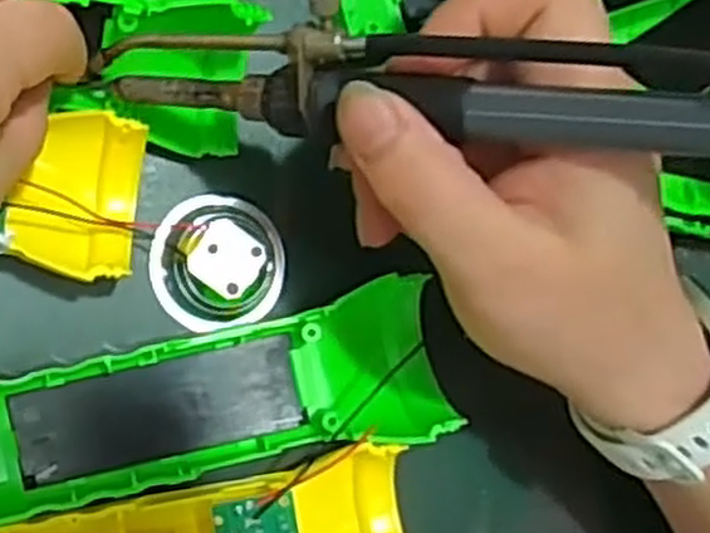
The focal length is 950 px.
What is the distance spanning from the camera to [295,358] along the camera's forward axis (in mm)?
310

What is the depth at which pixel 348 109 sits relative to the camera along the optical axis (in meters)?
0.24

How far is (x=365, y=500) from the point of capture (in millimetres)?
327

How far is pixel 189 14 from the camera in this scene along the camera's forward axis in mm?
274

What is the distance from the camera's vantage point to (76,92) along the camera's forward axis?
0.962ft

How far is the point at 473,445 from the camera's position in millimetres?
345

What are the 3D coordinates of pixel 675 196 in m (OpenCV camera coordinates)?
(0.105, -0.024, 0.355)

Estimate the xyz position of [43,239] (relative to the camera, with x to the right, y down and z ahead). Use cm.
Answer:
(-9.8, -0.9, 28.7)

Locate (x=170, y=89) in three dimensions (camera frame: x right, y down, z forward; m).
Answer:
(-0.054, -0.052, 0.272)

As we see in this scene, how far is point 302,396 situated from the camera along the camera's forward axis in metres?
0.31

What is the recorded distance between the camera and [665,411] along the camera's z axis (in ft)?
0.90

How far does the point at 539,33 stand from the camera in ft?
0.79

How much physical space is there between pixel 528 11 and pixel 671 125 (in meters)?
0.04
